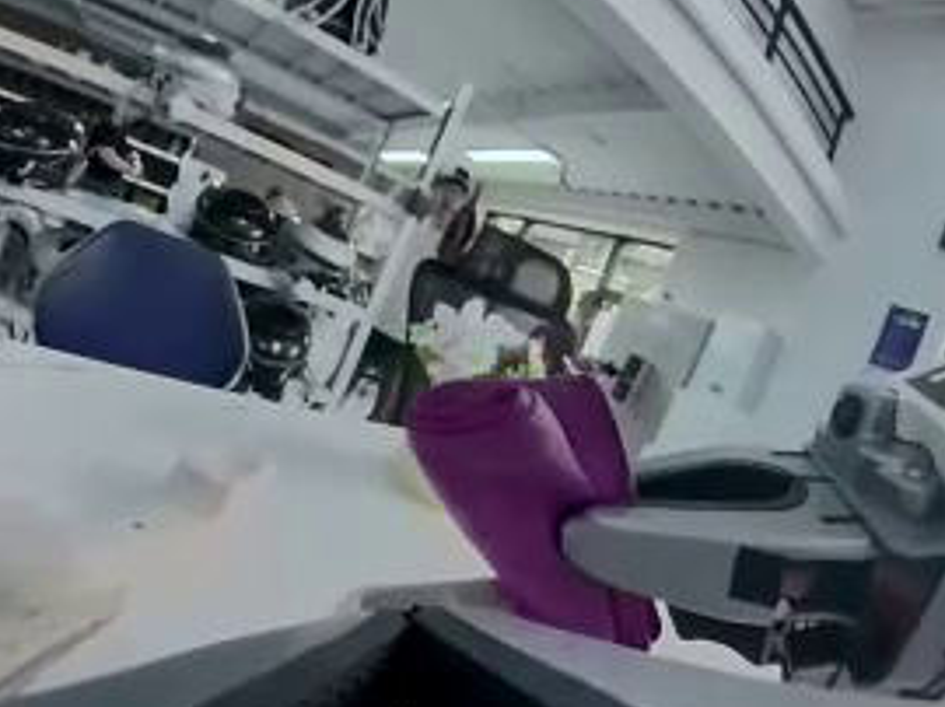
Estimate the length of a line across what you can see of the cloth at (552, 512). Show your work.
Actual span: about 6.3 cm
Opposite edges: (463, 530), (632, 498)
Apparent span = sqrt((632 - 463)^2 + (530 - 498)^2) = 172 px
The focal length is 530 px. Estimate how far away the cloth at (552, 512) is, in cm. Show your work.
Distance from the camera = focal length * actual span / apparent span = 530 * 6.3 / 172 = 19.4 cm
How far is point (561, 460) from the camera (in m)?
0.18
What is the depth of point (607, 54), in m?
2.68
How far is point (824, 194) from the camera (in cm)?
297.9
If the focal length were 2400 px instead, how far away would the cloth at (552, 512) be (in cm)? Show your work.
Distance from the camera = focal length * actual span / apparent span = 2400 * 6.3 / 172 = 87.9 cm
